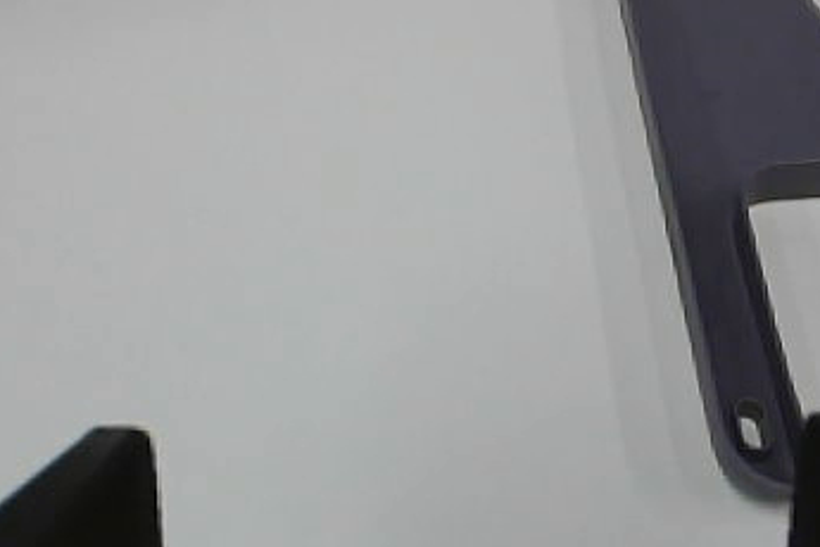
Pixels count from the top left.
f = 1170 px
The gap from the gripper tips to the dustpan is around 408 millimetres.
